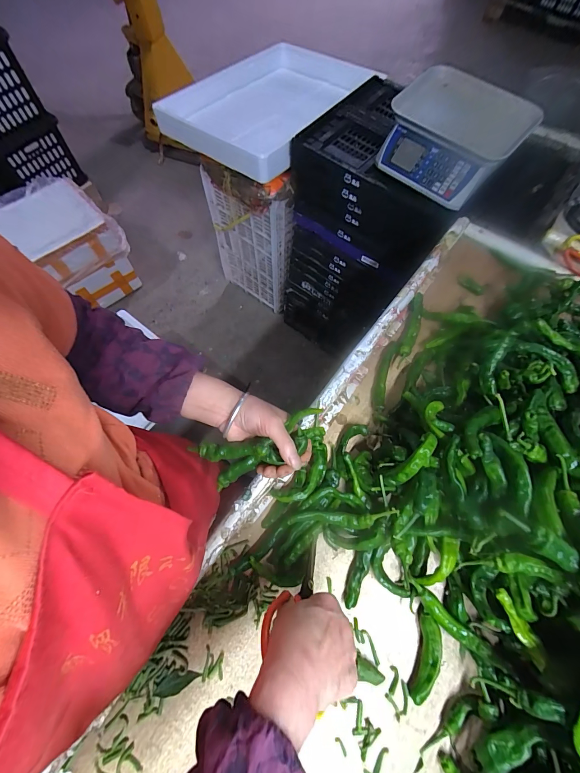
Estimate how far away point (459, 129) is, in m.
0.677
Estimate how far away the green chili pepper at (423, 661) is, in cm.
38.9
